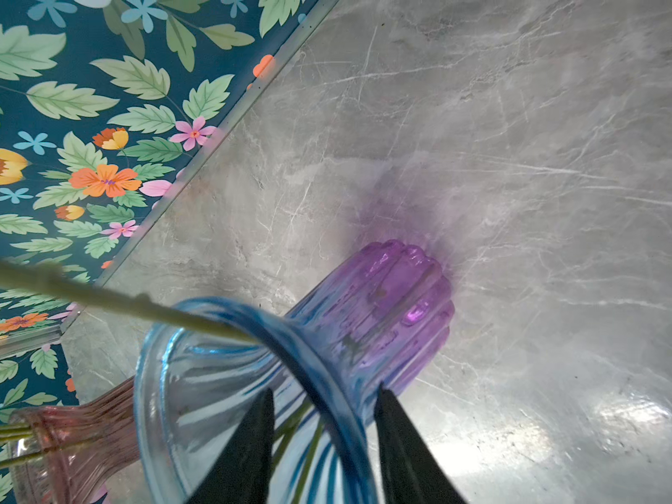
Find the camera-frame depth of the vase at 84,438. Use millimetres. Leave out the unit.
222
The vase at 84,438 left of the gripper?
Yes
